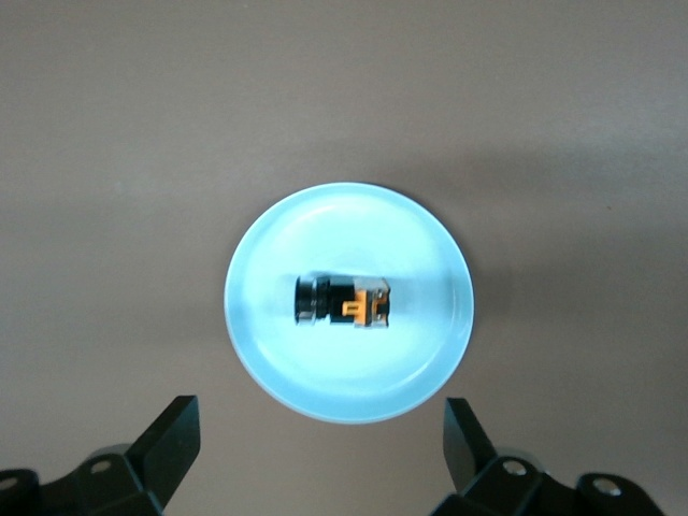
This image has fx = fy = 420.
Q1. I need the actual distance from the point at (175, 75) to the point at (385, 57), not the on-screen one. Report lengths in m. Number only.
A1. 0.153

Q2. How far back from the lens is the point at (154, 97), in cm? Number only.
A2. 30.7

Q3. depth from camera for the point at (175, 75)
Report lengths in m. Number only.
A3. 0.303

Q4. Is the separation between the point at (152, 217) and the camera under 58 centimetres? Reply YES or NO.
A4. YES

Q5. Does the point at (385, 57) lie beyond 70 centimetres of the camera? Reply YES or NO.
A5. NO

